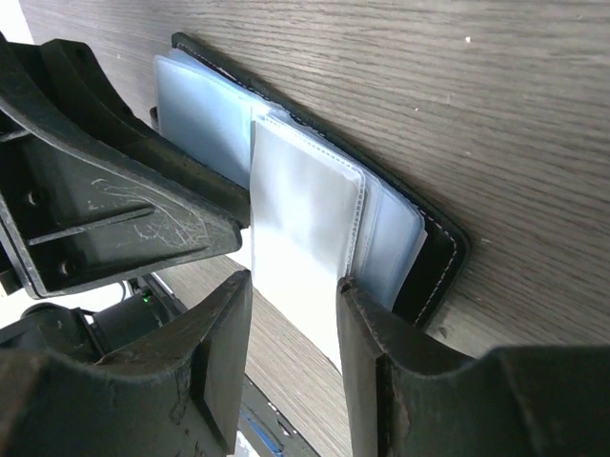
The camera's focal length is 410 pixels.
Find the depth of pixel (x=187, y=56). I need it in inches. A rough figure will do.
7 in

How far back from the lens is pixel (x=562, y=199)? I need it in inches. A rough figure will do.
3 in

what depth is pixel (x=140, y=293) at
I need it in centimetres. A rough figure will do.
42 cm

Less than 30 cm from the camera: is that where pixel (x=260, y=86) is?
yes

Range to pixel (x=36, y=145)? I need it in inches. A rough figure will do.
6 in

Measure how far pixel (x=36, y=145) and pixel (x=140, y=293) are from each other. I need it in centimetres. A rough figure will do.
29 cm

